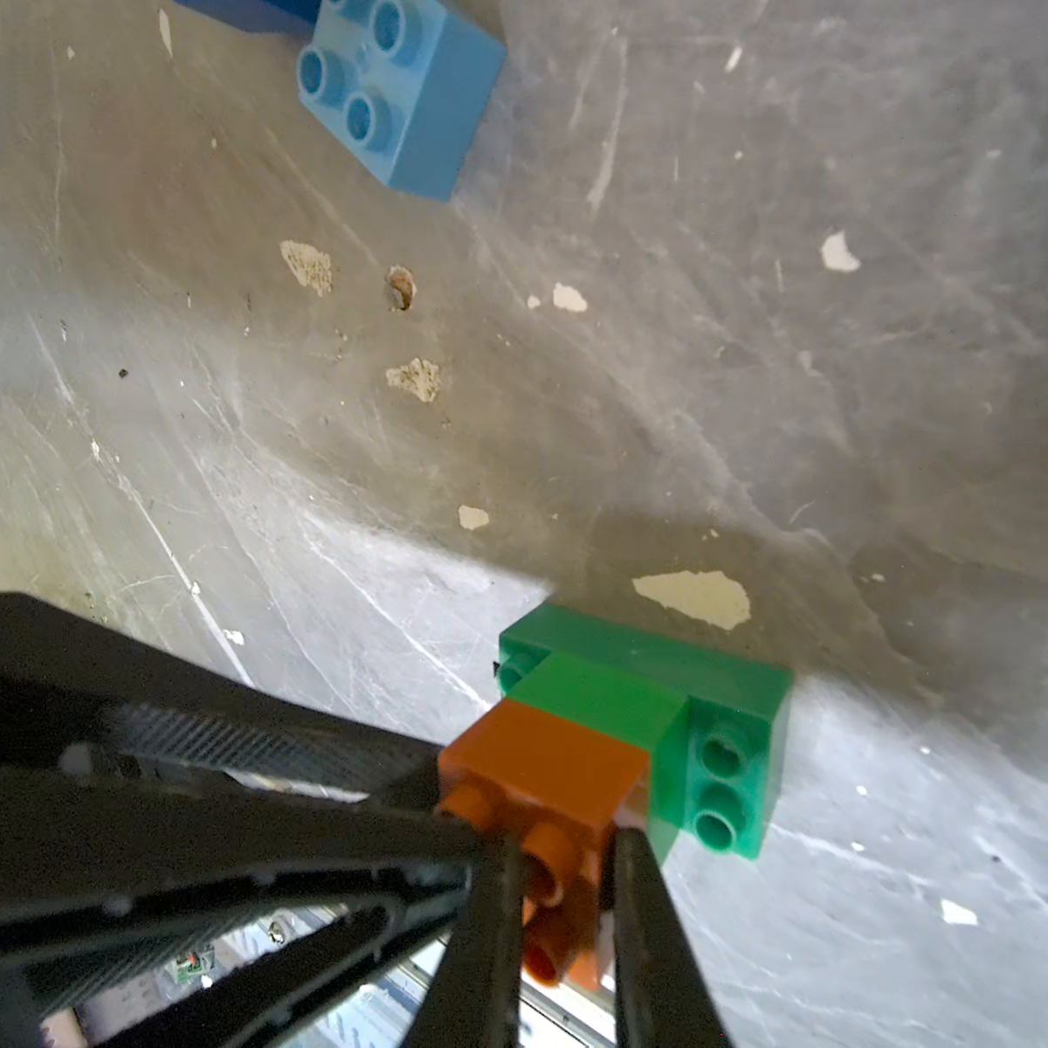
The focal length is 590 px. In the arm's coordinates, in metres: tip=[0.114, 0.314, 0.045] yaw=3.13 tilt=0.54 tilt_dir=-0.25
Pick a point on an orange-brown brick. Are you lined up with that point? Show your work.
Orange-brown brick: at (546, 780)
Spot straight below the gripper: (559, 863)
Error right in the image ~ -0.004 m
Error up in the image ~ 0.013 m
Image right, in the arm's axes = (cos(yaw), sin(yaw)) = (cos(3.13), sin(3.13)) = (-1.000, 0.012)
Image up, in the arm's axes = (-sin(yaw), cos(yaw)) = (-0.012, -1.000)
Move = error right * image right + error up * image up = -0.004 * (-1.000, 0.012) + 0.013 * (-0.012, -1.000) = (0.004, -0.013) m
New position = tip + move = (0.114, 0.314) + (0.004, -0.013) = (0.118, 0.301) m
Length of the move = sqrt(0.004**2 + (-0.013)**2) = 0.014 m
Lined up (within 0.02 m)? 0.014 < 0.02, so yes
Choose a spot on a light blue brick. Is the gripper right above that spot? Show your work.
Light blue brick: at (400, 67)
Spot straight below the gripper: (559, 863)
Error right in the image ~ -0.053 m
Error up in the image ~ 0.117 m
Image right, in the arm's axes = (cos(yaw), sin(yaw)) = (cos(3.13), sin(3.13)) = (-1.000, 0.012)
Image up, in the arm's axes = (-sin(yaw), cos(yaw)) = (-0.012, -1.000)
Move = error right * image right + error up * image up = -0.053 * (-1.000, 0.012) + 0.117 * (-0.012, -1.000) = (0.052, -0.118) m
New position = tip + move = (0.114, 0.314) + (0.052, -0.118) = (0.166, 0.196) m
Length of the move = sqrt(0.052**2 + (-0.118)**2) = 0.129 m
Lined up (within 0.02 m)? 0.129 >= 0.02, so no
